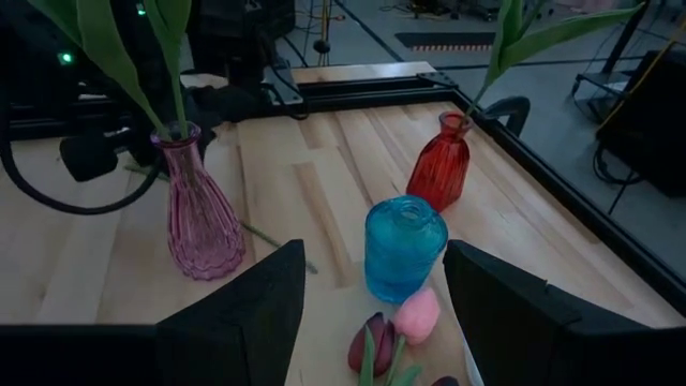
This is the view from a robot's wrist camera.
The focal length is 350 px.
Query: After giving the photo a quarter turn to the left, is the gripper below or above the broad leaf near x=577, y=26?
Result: below
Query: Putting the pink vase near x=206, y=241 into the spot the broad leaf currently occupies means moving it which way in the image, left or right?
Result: right
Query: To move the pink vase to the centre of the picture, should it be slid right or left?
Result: right
